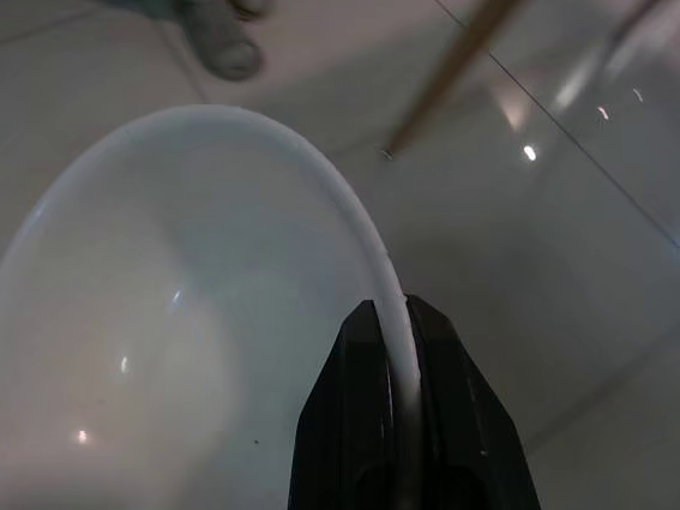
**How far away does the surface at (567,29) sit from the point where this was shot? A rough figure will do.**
The camera is 40 inches from the surface at (567,29).

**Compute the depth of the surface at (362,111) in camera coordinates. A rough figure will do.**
It's 35 inches away.

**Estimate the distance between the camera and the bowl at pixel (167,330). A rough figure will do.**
Estimated at 6 inches.

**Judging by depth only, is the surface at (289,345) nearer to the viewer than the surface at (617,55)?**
yes

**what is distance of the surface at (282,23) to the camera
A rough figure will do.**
The camera is 39 inches from the surface at (282,23).

